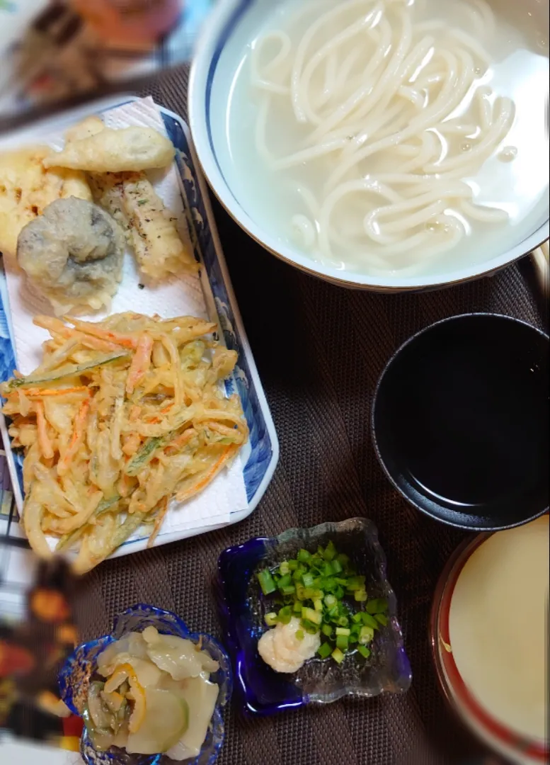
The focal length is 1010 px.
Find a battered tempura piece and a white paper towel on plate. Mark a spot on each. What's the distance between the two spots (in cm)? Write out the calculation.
Battered tempura piece: at (114, 151), depth ≈ 49.1 cm
White paper towel on plate: at (142, 303), depth ≈ 51.7 cm
Gap across the image ≈ 7.2 cm
Depth gap = 51.7 − 49.1 = 2.6 cm
Total distance = √(gap across the image² + depth gap²) = √(7.2² + 2.6²) = 7.7 cm
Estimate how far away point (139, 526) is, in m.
0.501
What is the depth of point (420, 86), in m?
0.453
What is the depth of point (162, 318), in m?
0.515
